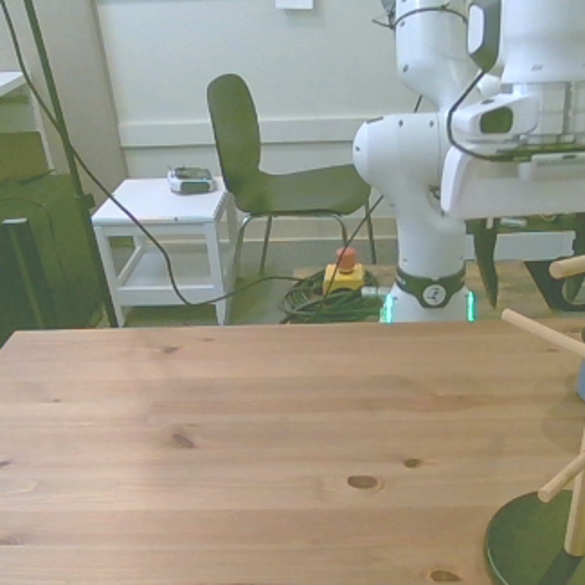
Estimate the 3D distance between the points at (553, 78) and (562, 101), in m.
0.022
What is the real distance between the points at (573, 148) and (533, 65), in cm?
9.1
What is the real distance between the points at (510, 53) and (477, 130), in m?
0.080
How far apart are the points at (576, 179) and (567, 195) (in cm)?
1.7
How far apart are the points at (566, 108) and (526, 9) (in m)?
0.093
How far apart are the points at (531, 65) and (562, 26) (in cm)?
4.0
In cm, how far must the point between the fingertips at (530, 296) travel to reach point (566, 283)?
4.1
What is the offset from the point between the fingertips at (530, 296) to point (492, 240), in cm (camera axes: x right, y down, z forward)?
-5.1, -5.3, -4.0
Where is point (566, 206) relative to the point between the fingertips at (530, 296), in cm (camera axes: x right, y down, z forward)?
2.0, -8.5, -5.6
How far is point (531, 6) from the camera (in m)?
0.620
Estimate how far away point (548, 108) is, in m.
0.645
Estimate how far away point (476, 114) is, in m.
0.662
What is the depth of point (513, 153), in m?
0.680
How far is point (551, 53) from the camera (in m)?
0.629
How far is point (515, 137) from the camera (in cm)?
66.3
